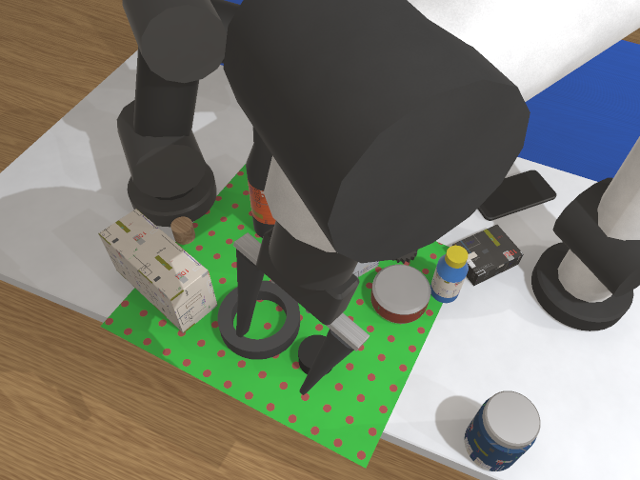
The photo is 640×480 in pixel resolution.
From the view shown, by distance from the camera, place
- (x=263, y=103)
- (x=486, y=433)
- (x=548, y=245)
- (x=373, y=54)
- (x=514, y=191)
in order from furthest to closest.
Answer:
(x=514, y=191) > (x=548, y=245) > (x=486, y=433) > (x=263, y=103) > (x=373, y=54)

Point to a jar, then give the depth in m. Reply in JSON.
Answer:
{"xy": [502, 430], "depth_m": 0.606}

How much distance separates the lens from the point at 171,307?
0.734 metres

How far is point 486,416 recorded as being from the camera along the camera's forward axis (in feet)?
2.023

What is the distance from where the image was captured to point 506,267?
84.5 cm

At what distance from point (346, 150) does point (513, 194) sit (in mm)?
791

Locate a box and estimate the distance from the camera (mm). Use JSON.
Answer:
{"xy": [490, 254], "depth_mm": 838}

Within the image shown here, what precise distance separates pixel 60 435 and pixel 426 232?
1.342 meters

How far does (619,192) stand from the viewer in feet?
2.112

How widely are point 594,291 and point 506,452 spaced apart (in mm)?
286

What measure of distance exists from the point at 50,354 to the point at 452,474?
105.5 centimetres

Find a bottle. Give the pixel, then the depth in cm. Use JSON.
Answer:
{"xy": [450, 274], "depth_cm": 76.6}

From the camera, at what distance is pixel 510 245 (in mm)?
849

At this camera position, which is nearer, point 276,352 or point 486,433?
point 486,433

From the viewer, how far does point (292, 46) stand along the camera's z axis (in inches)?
9.81

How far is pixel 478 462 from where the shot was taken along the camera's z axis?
66.9 centimetres

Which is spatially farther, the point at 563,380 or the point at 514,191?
the point at 514,191

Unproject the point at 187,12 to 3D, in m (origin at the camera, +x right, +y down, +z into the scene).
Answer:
(-0.151, -0.259, 0.646)

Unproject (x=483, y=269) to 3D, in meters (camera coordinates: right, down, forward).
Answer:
(0.245, 0.043, 0.822)

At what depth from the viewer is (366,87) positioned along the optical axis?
0.222m
